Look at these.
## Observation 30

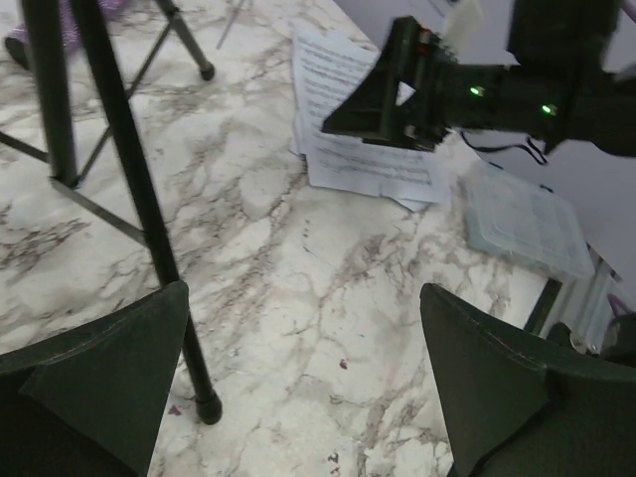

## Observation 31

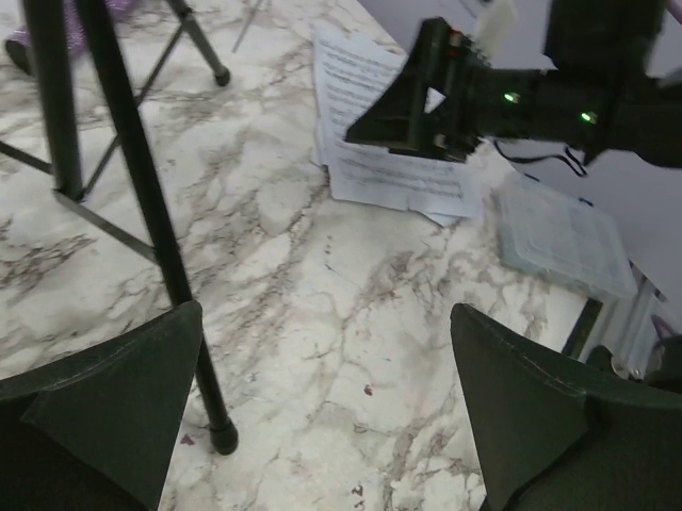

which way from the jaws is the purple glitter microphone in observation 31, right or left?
Left

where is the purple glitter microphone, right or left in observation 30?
Left

